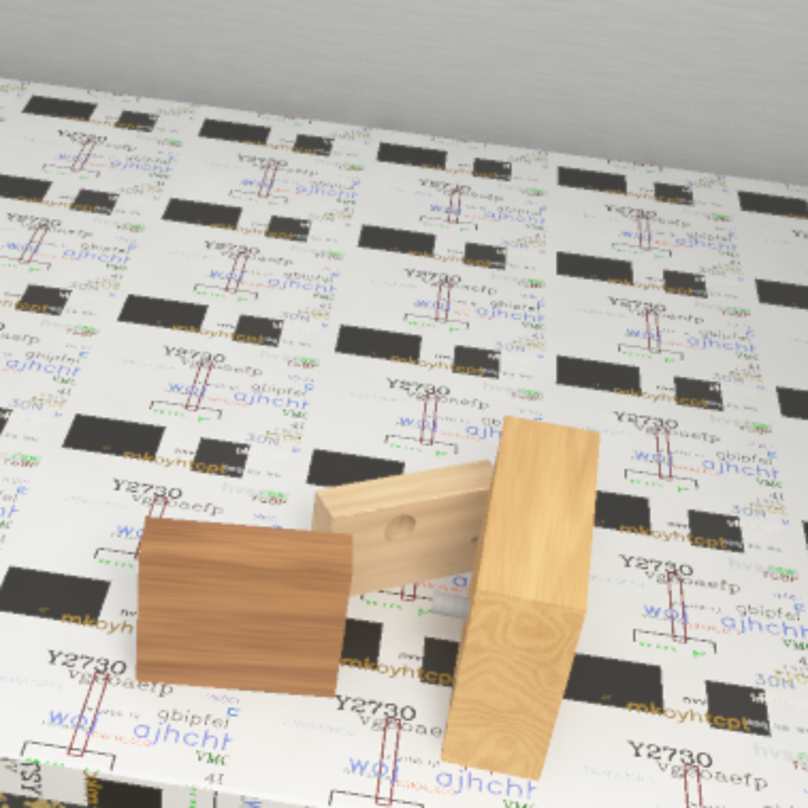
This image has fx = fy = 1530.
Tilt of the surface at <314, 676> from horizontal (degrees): 90
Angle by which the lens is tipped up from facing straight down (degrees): 56
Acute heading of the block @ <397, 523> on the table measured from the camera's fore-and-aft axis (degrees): 60
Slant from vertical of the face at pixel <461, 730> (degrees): 0
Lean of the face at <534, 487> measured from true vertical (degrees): 90
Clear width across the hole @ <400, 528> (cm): 2
